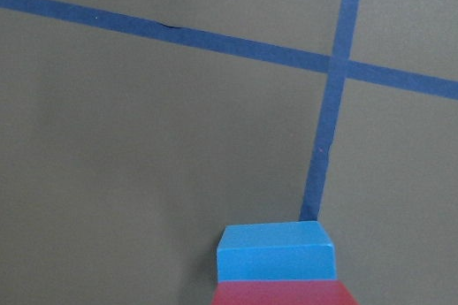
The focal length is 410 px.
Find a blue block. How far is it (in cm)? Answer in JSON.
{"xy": [278, 251], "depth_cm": 17.0}
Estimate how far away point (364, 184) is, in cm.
22.2
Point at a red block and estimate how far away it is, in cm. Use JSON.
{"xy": [313, 301], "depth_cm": 14.3}
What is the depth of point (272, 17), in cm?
22.6
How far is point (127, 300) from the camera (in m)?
0.219
